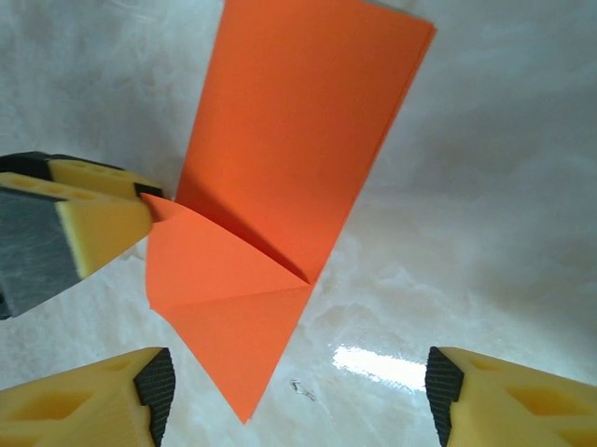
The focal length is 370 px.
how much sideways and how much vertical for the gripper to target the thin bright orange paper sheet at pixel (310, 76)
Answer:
Right by 0.004 m, then up by 0.063 m.
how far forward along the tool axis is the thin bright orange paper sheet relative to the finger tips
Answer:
0.085 m.
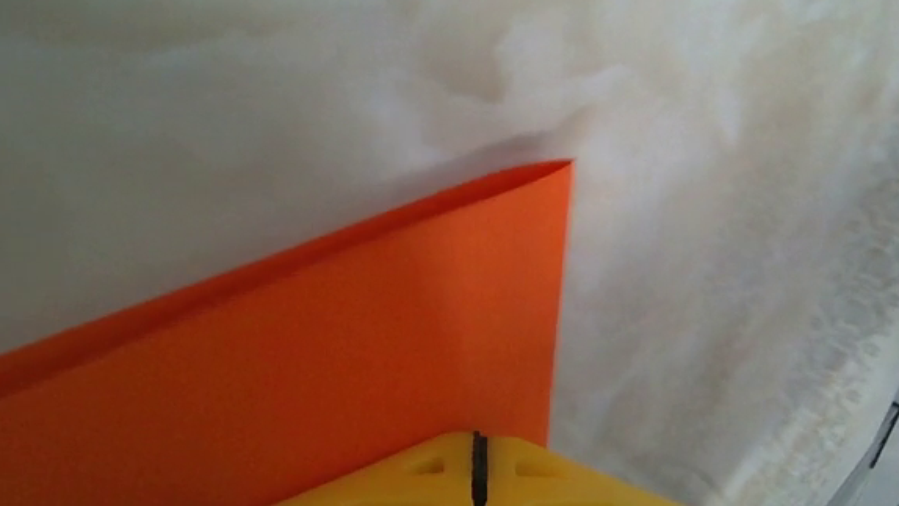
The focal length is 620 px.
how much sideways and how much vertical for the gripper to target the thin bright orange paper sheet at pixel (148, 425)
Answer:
Left by 0.031 m, then up by 0.032 m.
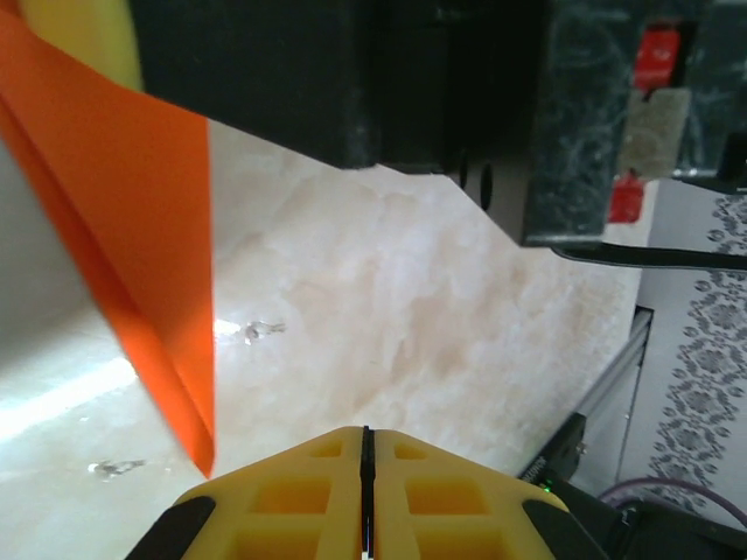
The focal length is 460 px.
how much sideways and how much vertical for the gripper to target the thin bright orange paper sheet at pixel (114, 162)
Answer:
Left by 0.057 m, then up by 0.052 m.
